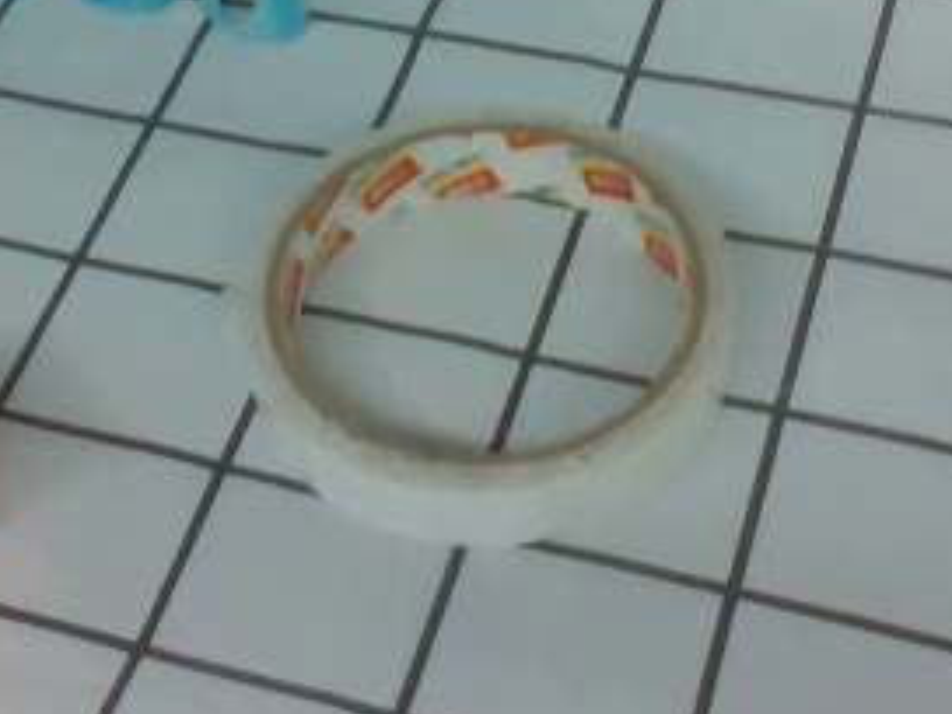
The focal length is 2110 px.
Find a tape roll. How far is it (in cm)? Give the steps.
Location: (435, 491)
Endpoints: (243, 332), (733, 332)
Size in the image = 733 - 243 = 490 px
Physical size ≈ 9.2 cm
Distance from the camera = focal length × physical size / size in the image = 2110 × 9.2 / 490 = 39.6 cm
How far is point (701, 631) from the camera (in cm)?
37.0
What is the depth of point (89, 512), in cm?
39.7
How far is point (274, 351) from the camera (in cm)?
39.7
